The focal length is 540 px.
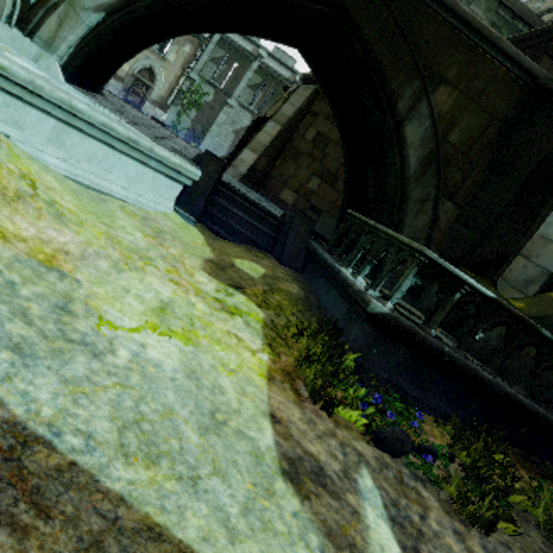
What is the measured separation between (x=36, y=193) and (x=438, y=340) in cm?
562

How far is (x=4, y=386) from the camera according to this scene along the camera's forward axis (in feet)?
10.00

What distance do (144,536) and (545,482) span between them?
647 cm

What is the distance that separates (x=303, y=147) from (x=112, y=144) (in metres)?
11.3

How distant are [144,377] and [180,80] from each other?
39.4 m

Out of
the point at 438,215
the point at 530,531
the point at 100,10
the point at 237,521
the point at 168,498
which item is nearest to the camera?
the point at 168,498

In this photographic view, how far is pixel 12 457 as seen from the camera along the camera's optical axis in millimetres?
2639

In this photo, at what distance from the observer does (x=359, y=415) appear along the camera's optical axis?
596 centimetres

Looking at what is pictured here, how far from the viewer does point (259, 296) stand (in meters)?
7.83

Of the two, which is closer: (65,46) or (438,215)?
(65,46)

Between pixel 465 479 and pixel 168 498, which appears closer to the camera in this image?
pixel 168 498

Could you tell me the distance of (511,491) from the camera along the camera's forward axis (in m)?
6.35

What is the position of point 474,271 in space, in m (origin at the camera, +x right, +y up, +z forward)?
(3.98, 0.08, 11.62)

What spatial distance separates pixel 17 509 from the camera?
7.84ft

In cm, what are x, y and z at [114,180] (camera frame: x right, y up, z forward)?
(-255, 149, 822)

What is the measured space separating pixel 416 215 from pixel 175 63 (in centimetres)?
3364

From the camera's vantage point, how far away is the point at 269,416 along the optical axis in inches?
195

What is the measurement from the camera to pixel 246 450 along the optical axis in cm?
420

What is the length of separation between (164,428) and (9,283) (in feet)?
5.51

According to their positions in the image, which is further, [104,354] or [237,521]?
[104,354]

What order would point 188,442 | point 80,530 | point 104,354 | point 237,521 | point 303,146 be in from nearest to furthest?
point 80,530
point 237,521
point 188,442
point 104,354
point 303,146

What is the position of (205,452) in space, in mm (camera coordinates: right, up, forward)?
(-527, -1269, 3824)

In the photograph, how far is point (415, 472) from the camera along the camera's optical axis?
5.90m
